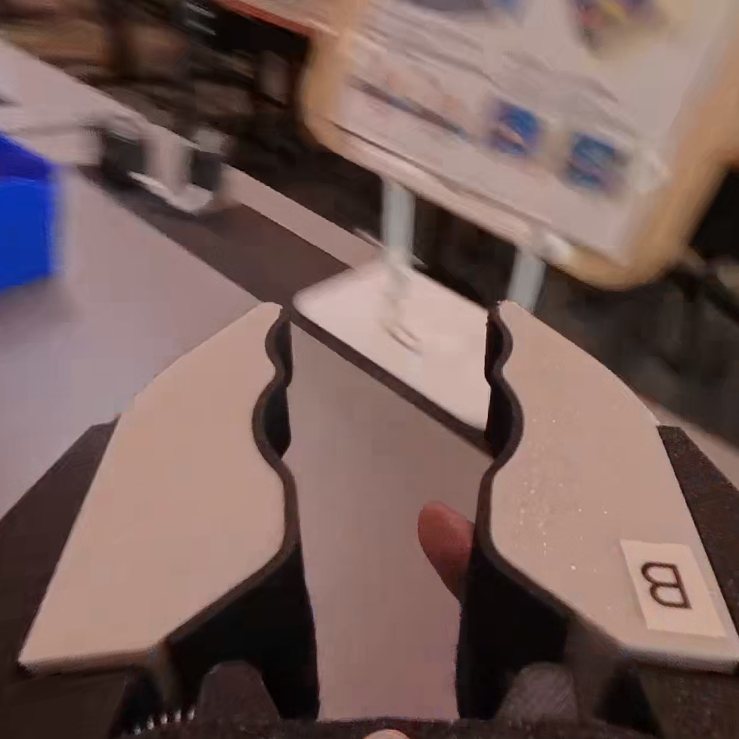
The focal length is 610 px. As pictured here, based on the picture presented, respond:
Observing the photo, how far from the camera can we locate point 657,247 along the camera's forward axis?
41.3 centimetres

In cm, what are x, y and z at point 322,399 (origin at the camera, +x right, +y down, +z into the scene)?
(-3.7, 2.3, 50.6)

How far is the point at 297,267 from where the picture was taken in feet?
2.178

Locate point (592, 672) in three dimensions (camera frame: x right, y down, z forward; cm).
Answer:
(2.4, 3.2, 6.4)

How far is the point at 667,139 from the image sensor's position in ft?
1.291

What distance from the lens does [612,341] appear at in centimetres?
205.5

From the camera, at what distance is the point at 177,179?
778 mm

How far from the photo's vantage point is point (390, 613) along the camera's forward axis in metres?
0.371

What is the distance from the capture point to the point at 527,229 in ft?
1.476

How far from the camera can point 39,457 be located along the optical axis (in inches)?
16.27

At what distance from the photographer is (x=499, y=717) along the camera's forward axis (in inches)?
2.31
